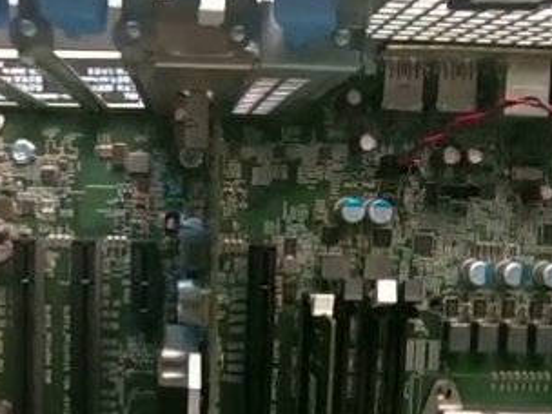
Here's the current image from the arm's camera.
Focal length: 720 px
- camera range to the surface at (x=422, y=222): 0.260 m.
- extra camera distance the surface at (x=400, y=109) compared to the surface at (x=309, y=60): 0.103 m.
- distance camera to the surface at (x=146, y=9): 0.139 m.
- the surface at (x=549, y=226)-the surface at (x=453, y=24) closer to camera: The surface at (x=453, y=24).
